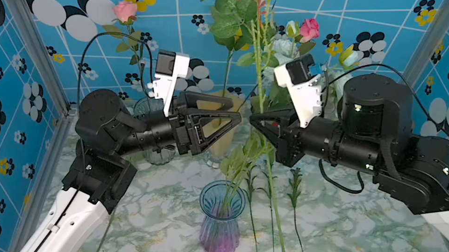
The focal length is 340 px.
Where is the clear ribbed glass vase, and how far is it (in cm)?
(152, 107), 97.1 cm
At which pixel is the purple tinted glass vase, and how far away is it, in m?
(222, 202), 0.779 m
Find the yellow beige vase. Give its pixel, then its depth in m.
(223, 148), 0.960 m
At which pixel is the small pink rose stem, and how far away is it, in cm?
(310, 29), 78.8 cm
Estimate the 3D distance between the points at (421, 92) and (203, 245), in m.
0.854
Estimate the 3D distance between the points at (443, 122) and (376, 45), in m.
0.300
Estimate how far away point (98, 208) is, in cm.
47.3
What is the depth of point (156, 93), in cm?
51.4
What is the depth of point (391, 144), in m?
0.387
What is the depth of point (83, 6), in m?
0.984
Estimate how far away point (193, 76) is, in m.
1.184
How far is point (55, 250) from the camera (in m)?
0.434
